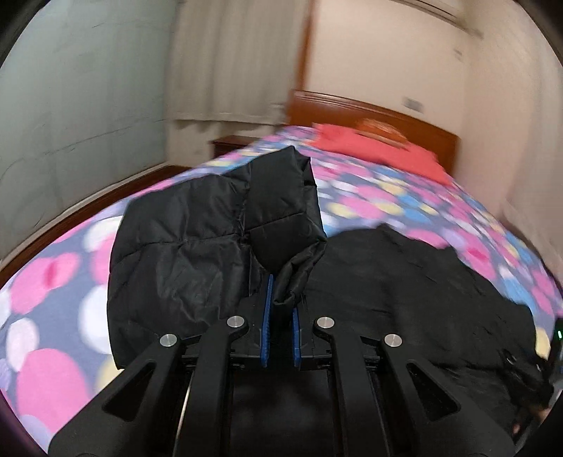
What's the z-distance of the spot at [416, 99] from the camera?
128 centimeters
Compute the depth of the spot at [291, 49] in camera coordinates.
128 centimeters
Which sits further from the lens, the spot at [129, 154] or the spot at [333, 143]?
the spot at [129, 154]
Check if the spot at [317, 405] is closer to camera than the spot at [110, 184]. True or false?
true
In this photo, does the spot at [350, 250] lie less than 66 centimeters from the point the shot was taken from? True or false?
true
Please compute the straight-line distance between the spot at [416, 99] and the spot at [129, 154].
257 centimeters
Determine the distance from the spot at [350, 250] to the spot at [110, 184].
206 centimeters
